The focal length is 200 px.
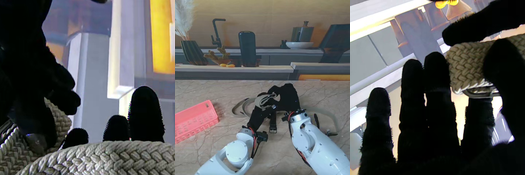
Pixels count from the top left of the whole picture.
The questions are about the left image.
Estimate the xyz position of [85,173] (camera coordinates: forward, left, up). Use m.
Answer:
(0.070, 0.001, -0.030)

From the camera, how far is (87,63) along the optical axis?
20.32 inches

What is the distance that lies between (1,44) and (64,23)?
479 millimetres

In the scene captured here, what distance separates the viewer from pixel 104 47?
0.534 metres

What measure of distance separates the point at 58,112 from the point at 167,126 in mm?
381

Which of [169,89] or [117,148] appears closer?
[117,148]

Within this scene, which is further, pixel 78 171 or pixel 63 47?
pixel 63 47

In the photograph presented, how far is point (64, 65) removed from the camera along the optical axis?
0.514 metres

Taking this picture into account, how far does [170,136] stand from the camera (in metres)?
0.453

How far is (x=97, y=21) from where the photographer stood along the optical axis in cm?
56.4

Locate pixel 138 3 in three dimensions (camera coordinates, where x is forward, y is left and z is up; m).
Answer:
(0.591, -0.148, 0.243)

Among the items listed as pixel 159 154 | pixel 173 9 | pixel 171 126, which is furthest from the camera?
pixel 173 9

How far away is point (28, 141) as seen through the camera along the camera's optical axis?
128 millimetres

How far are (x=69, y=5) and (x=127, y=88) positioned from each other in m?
0.287

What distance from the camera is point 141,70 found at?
0.515m

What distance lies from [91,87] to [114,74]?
66 millimetres

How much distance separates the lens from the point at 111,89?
0.493 metres
